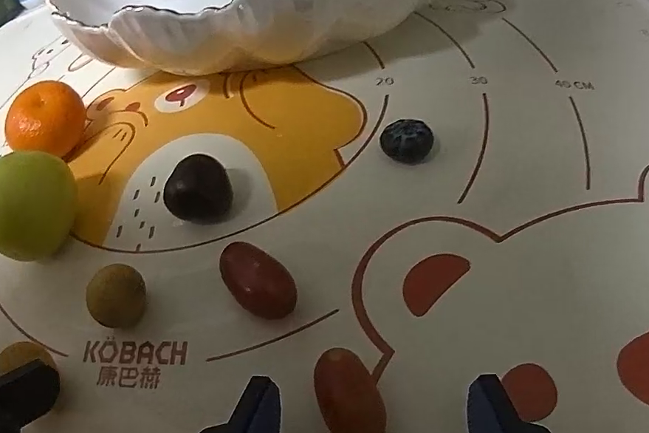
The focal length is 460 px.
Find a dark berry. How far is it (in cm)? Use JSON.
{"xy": [404, 139], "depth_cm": 17.6}
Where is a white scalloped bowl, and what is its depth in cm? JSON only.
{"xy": [171, 32], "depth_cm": 16.0}
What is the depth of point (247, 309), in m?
0.145
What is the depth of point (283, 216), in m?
0.173
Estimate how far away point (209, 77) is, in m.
0.230
